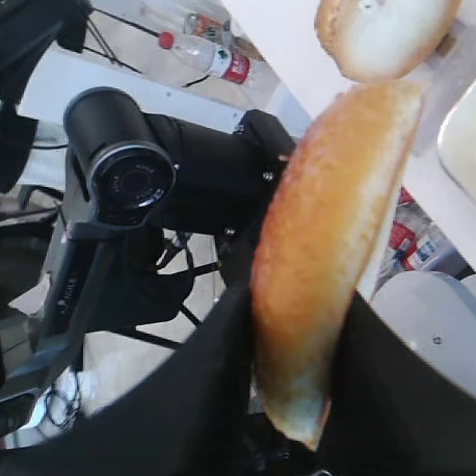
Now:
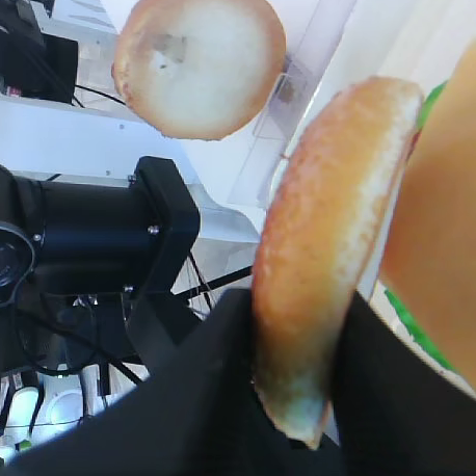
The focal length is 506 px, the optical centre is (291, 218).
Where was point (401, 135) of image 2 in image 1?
moved
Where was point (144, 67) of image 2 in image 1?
[354, 4]
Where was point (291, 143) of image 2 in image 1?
[467, 90]
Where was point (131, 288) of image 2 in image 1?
[233, 231]
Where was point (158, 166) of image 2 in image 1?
[265, 121]
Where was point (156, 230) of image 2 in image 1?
[270, 176]
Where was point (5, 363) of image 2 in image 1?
[102, 292]
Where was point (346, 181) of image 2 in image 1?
moved
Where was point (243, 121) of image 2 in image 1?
[404, 71]
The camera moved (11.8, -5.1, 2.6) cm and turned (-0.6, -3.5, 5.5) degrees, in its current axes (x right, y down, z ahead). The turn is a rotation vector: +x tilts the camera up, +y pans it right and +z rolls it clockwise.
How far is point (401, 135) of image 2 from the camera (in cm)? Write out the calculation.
In image 1: it moved, so can't triangulate
Depth by eye ≈ 10.6 cm
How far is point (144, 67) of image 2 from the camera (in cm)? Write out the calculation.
In image 1: (354, 4)
Lens distortion: small
Without the rotation = (354, 4) rotated by (0.6, 3.5, -5.5) degrees = (365, -11)
Parallax in x = 365 - 144 = 221 px
Pixels from centre = 365 - 291 = 74 px
Depth = (focal length · move right - pixels from centre · move ahead) / parallax = (506 · 11.8 - 74 · 2.6) / 221 = (5970.8 - 192.4) / 221 = 5778.4 / 221 = 26.1 cm
